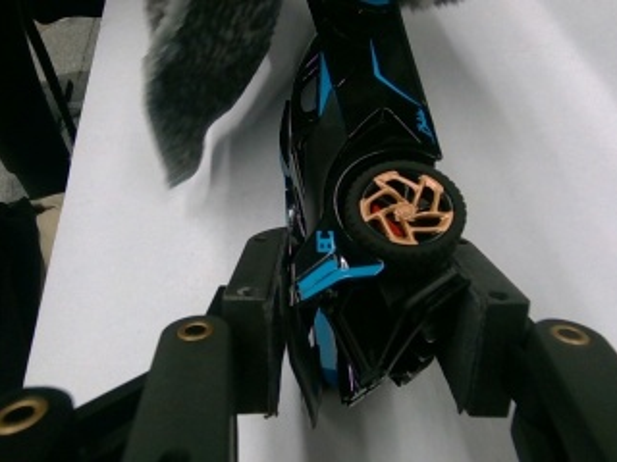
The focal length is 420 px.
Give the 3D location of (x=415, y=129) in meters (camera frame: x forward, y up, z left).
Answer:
(0.075, 0.018, -0.019)

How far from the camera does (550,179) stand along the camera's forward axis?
0.500 ft

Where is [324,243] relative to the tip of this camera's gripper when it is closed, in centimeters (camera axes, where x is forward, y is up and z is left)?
(-4.5, 0.7, 0.8)

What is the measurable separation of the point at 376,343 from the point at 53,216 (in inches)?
11.29

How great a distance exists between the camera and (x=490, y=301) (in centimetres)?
6.2

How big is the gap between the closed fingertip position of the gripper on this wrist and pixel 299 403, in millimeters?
42

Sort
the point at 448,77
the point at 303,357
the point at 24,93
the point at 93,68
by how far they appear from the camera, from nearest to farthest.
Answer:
the point at 303,357 → the point at 448,77 → the point at 93,68 → the point at 24,93

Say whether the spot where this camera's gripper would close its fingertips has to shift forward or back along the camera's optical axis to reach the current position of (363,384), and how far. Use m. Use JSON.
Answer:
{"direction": "back", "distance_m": 0.035}

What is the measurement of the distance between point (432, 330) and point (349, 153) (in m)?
0.04

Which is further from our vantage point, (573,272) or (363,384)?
(573,272)

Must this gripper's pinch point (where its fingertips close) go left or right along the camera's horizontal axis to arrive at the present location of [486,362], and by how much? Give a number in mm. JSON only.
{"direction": "right", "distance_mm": 18}

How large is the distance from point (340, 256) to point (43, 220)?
28.8cm

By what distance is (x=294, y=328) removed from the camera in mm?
83

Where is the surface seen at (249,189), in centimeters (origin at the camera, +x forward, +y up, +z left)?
(16.1, 1.6, 2.2)

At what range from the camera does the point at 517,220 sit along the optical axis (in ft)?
0.47

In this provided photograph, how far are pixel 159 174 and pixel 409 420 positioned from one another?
128mm

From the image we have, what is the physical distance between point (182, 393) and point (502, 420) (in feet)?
0.32

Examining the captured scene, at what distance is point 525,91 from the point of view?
0.18 m

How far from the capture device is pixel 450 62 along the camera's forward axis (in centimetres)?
19.3

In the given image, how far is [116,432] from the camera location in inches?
2.19

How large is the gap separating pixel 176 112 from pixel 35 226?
212 mm

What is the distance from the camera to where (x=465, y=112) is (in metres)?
0.17

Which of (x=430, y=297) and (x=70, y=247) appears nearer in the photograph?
(x=430, y=297)

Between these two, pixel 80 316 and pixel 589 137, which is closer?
pixel 80 316

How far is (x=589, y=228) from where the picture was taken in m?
0.14

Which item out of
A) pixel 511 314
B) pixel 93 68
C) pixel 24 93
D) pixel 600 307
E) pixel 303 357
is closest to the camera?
pixel 511 314

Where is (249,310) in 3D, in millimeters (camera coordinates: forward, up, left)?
(68, -13, 9)
